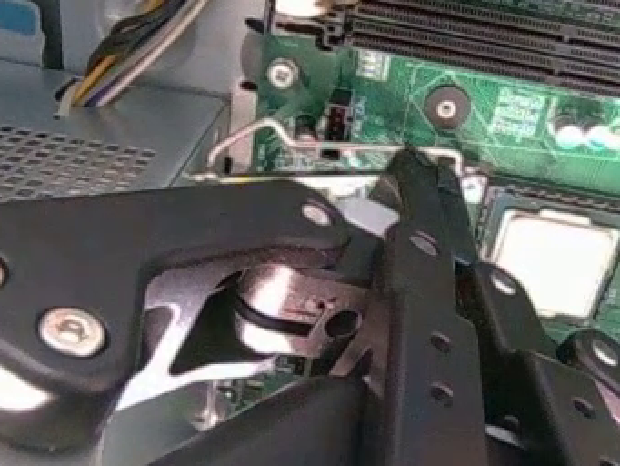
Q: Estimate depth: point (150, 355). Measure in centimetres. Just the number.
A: 9.7
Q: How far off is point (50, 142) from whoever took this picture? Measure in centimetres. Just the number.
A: 17.1
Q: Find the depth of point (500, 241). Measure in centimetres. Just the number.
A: 19.9
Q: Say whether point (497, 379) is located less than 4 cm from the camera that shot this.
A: No
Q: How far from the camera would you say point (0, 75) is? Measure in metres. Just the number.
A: 0.201
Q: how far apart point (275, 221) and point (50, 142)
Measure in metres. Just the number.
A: 0.086
